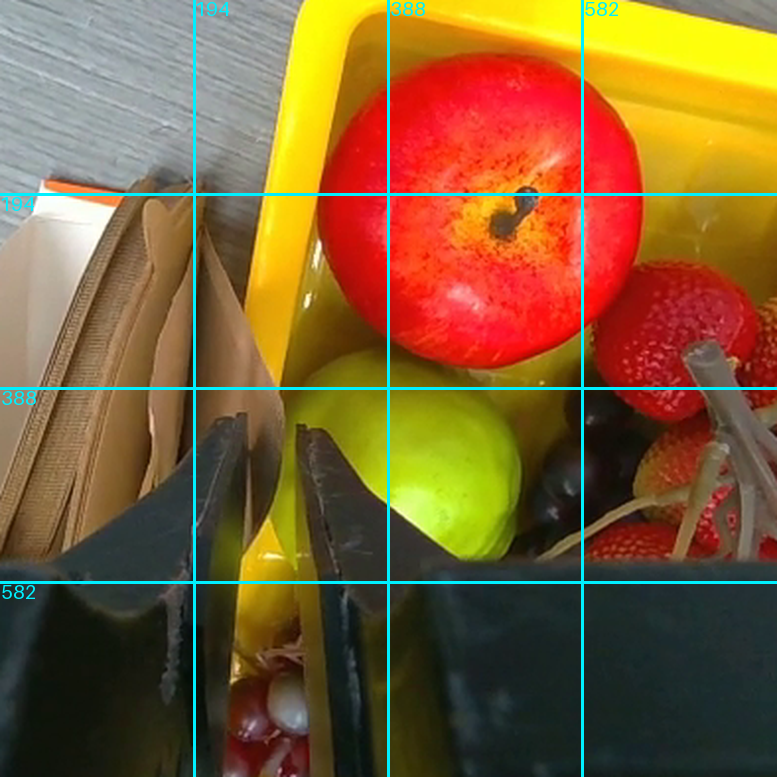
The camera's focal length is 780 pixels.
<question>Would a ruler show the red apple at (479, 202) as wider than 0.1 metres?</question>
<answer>No.</answer>
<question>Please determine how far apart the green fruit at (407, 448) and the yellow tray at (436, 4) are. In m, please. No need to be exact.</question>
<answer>0.10 metres.</answer>
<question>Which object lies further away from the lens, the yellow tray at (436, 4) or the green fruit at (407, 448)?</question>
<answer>The green fruit.</answer>
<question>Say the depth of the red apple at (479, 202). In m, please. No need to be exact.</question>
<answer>0.17 metres.</answer>
